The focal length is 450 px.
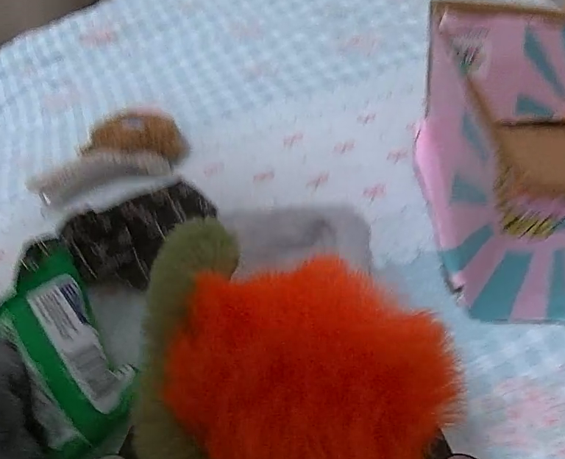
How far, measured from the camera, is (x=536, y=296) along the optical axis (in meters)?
0.20

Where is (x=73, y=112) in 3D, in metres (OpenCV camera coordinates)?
(-0.200, -0.115, 0.393)

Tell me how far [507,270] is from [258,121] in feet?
0.76

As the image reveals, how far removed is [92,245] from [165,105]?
0.18m

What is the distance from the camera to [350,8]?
1.474ft

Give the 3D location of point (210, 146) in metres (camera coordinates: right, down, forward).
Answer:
(-0.055, -0.063, 0.339)

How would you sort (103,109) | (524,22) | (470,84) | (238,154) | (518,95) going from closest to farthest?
(470,84), (524,22), (518,95), (238,154), (103,109)

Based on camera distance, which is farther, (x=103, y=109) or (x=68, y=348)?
(x=103, y=109)

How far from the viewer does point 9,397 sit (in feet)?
0.55

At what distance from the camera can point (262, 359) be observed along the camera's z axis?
0.08 metres

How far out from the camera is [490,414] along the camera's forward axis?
19.7 cm

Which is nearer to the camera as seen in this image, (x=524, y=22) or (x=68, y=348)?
(x=68, y=348)

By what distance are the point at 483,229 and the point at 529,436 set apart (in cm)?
10.8

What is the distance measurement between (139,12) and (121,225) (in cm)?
33.9

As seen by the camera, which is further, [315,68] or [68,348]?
[315,68]

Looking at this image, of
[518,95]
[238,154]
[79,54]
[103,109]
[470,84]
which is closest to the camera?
[470,84]

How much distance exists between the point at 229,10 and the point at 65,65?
0.19 meters

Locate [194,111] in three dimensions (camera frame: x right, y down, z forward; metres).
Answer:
(-0.074, -0.100, 0.369)

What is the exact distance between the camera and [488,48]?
25.7 cm

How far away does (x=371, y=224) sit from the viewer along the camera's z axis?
11.00 inches

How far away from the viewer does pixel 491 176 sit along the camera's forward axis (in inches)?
6.89

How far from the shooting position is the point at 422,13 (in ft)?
1.45
